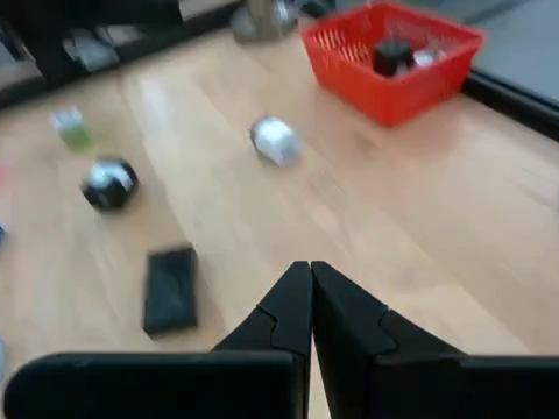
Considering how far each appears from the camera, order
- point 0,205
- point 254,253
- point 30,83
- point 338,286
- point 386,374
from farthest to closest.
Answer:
point 30,83, point 0,205, point 254,253, point 338,286, point 386,374

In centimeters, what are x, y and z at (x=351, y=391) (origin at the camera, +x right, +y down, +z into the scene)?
(1.3, 3.2, 6.7)

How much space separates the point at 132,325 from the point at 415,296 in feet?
0.621

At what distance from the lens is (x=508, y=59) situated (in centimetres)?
186.5

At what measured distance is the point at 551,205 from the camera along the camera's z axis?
26.9 cm

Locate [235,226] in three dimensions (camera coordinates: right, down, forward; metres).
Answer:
(-0.035, 0.014, 0.304)

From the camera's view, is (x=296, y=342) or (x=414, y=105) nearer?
(x=296, y=342)

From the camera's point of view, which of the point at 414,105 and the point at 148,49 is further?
the point at 148,49

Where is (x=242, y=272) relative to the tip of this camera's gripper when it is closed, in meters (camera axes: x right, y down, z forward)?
(-0.035, 0.027, 0.163)

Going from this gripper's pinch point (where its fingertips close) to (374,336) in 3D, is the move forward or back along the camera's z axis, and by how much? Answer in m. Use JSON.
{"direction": "back", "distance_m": 0.046}

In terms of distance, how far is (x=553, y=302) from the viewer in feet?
0.727

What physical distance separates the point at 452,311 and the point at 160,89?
1.421 feet

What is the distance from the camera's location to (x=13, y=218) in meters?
0.358

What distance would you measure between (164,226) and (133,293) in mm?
65

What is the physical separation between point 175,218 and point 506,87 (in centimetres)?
31.6

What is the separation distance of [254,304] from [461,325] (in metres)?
0.127

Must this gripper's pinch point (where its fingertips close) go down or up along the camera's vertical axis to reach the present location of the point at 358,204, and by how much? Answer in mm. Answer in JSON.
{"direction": "up", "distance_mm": 23}

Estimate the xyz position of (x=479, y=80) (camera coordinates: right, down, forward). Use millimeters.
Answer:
(185, -119, 352)

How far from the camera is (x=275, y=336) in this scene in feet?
0.206

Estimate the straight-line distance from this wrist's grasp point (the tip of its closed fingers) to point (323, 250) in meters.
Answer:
0.166

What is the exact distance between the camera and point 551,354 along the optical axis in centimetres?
20.3

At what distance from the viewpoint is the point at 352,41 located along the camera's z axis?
43.2cm

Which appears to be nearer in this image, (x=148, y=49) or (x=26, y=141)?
(x=26, y=141)

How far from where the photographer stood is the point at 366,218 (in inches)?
11.32

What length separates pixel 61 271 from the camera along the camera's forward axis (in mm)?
301

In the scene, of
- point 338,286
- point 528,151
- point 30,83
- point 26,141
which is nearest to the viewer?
point 338,286
